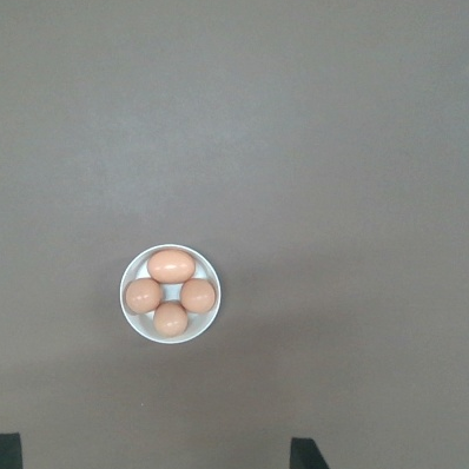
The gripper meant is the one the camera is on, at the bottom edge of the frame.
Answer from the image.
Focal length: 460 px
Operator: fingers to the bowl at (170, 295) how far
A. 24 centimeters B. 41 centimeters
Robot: B
